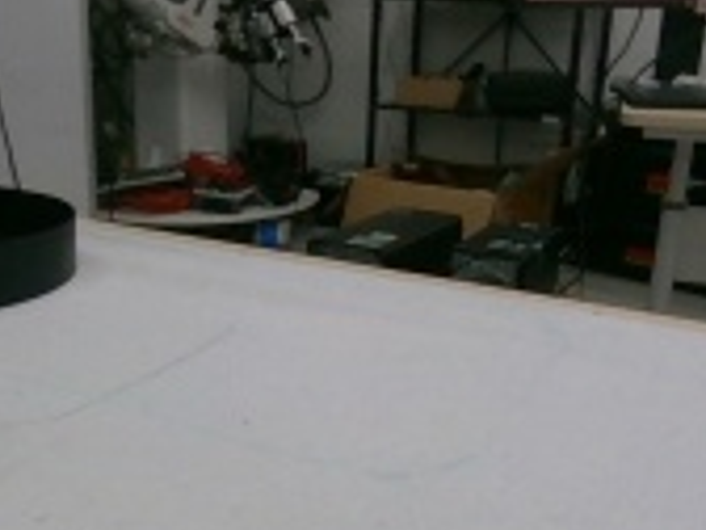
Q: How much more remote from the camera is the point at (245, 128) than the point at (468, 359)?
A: The point at (245, 128) is 296 cm farther back.
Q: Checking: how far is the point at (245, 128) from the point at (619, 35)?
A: roughly 130 cm
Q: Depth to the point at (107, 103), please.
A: 248 cm, roughly.
